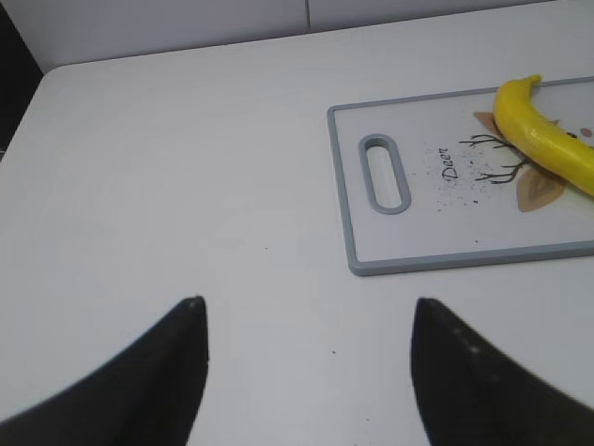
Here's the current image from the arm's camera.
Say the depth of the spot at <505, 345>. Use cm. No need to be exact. 35
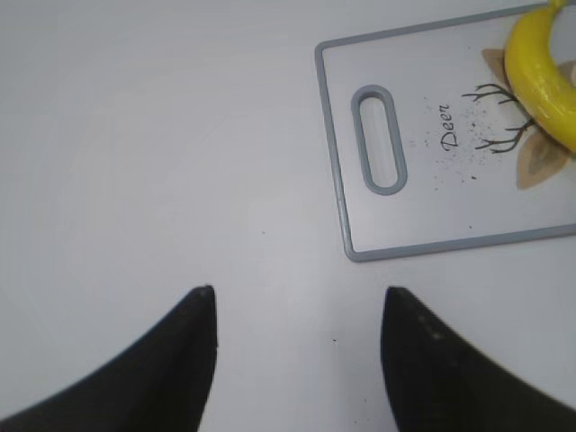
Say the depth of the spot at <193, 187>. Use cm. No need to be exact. 44
